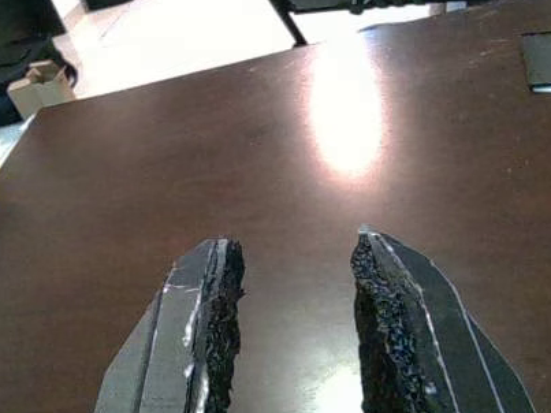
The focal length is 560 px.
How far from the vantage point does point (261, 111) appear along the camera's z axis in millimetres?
528

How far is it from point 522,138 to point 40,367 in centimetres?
36.7

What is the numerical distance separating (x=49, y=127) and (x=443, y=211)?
1.475 ft

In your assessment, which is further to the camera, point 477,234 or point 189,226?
point 189,226

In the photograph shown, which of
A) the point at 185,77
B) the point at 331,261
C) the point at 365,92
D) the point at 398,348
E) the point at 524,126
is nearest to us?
the point at 398,348

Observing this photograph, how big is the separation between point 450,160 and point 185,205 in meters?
0.204

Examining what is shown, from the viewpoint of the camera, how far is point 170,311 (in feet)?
0.276

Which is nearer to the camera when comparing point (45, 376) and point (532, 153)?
point (45, 376)

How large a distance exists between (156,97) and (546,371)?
46.1 centimetres

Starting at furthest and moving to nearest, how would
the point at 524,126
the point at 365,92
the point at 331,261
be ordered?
the point at 365,92, the point at 524,126, the point at 331,261

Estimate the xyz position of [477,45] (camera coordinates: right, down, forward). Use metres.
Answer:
(0.185, -0.148, 0.521)

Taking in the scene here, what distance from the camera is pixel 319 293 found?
1.131 feet

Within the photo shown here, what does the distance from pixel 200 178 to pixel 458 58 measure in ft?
0.852

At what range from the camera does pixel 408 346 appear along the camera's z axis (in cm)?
8.0

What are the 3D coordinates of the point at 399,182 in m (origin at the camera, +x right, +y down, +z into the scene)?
(0.088, -0.017, 0.407)

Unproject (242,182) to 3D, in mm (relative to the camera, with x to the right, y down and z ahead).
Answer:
(-27, -20, 451)

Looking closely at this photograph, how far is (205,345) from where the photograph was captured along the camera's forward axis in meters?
0.078

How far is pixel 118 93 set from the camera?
2.094 feet

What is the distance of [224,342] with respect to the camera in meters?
0.090

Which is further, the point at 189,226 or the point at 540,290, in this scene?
the point at 189,226

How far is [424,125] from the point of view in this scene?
0.451 metres

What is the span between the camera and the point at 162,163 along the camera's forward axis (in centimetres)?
50.1
